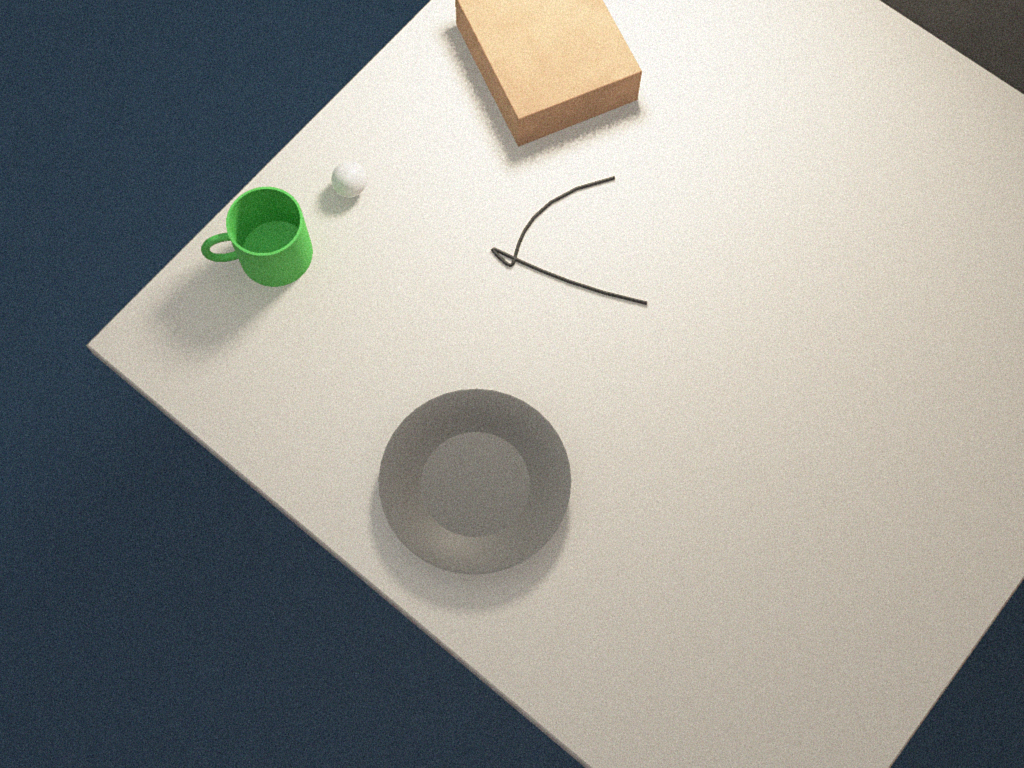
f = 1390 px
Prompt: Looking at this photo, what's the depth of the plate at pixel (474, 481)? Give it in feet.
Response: 5.1 feet.

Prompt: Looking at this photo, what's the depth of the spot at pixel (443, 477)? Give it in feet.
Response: 5.1 feet.

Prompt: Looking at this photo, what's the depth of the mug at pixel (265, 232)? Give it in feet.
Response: 5.4 feet.

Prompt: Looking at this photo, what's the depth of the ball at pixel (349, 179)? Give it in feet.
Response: 5.4 feet.

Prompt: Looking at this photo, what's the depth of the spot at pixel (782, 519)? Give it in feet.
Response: 5.1 feet.

